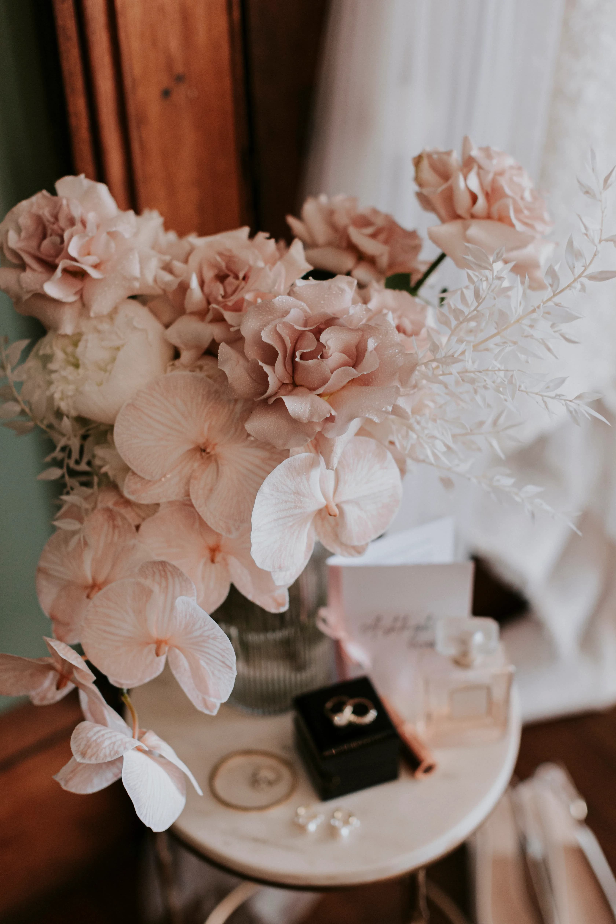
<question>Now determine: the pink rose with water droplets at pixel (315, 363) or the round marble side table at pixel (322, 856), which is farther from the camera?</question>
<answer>Probably the round marble side table.</answer>
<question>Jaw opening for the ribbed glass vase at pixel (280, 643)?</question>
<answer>Something like 8.8 centimetres.</answer>
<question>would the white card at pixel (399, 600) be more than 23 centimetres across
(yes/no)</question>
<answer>no</answer>
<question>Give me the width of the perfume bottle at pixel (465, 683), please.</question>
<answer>5.8 centimetres, roughly.</answer>
